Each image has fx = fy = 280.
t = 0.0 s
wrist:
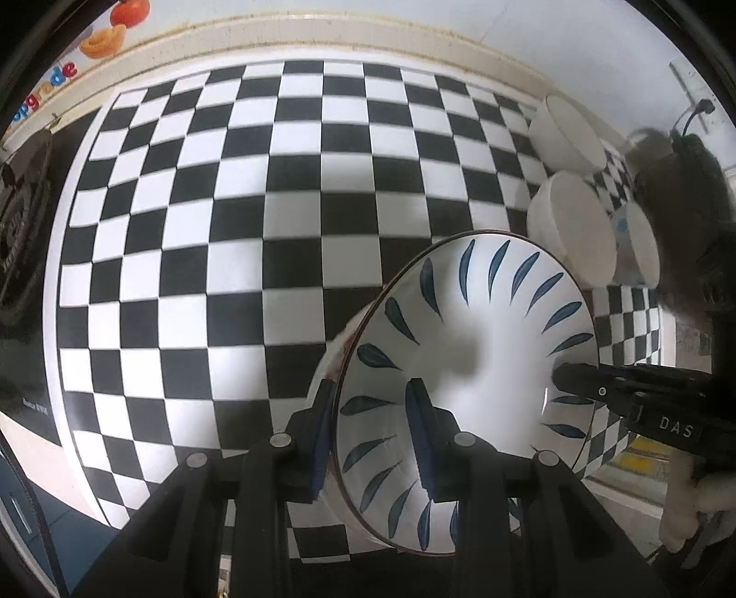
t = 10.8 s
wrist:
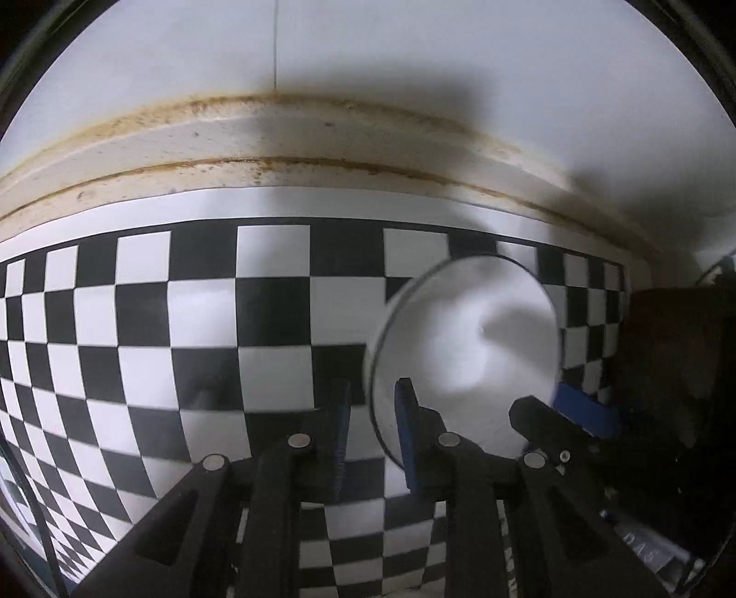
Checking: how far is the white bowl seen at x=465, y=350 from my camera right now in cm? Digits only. 16.5
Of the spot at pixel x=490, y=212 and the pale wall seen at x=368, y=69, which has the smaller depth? pale wall seen at x=368, y=69
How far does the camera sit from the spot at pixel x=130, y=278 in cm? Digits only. 12.8
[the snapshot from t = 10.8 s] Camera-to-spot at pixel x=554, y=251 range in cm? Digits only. 20.0
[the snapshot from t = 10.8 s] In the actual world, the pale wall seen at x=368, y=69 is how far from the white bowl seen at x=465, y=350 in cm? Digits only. 17.0
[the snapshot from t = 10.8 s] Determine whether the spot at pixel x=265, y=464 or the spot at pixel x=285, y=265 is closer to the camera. spot at pixel x=265, y=464
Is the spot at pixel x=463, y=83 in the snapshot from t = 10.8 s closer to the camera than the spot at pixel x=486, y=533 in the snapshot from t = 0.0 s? No
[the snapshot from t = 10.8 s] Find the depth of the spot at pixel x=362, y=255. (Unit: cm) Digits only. 16.2
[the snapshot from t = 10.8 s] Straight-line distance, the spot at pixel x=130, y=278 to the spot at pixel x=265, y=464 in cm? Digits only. 15.0
